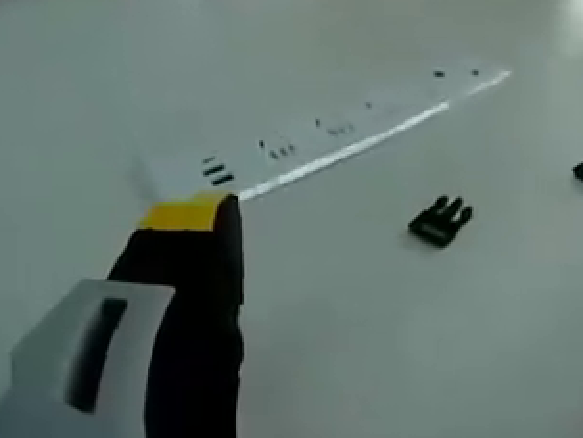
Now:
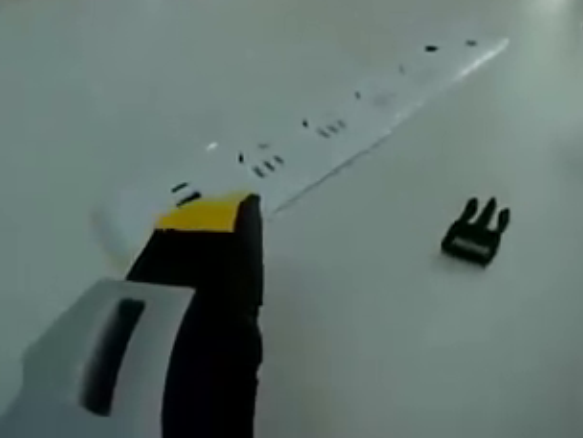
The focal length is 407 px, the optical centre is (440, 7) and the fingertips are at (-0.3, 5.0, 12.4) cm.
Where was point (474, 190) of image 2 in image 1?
[449, 190]
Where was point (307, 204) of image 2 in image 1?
[298, 189]
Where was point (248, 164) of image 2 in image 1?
[266, 148]
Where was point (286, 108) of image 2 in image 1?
[300, 109]
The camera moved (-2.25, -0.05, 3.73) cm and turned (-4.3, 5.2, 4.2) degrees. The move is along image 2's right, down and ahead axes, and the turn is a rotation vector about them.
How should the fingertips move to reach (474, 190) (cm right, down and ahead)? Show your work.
Same point in image 1: (449, 190)
Lens distortion: large, but it has little effect on this depth
Without the rotation = (449, 190) rotated by (4.3, -5.2, -4.2) degrees = (424, 155)
Disparity in x = 424 - 474 = -50 px
Pixels from centre = 424 - 440 = -16 px
Depth = (focal length * move right - pixels from centre * move ahead) / disparity = (407 * (-2.25) - (-16) * 3.73) / (-50) = (-915.75 - (-59.68)) / (-50) = -856.07 / (-50) = 17.1 cm
Right of the camera ~ 1.5 cm
Down from the camera ~ 8.3 cm
From the fingertips = (right, down, depth) - fingertips = (1.5, 8.3, 17.1) - (-0.3, 5.0, 12.4) = (1.8, 3.3, 4.7) cm
Between the fingers? no
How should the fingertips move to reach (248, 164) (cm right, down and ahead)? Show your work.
Same point in image 1: (266, 148)
Lens distortion: large, but it has little effect on this depth
Without the rotation = (266, 148) rotated by (4.3, -5.2, -4.2) degrees = (236, 134)
Disparity in y = 134 - 164 = -30 px
Pixels from centre = 134 - 7 = 127 px
Depth = (focal length * move down - pixels from centre * move ahead) / disparity = (407 * (-0.05) - 127 * 3.73) / (-30) = (-20.35 - 473.71) / (-30) = -494.06 / (-30) = 16.5 cm
Right of the camera ~ -9.0 cm
Down from the camera ~ 7.3 cm
From the fingertips = (right, down, depth) - fingertips = (-9.0, 7.3, 16.5) - (-0.3, 5.0, 12.4) = (-8.7, 2.3, 4.1) cm
Between the fingers? no
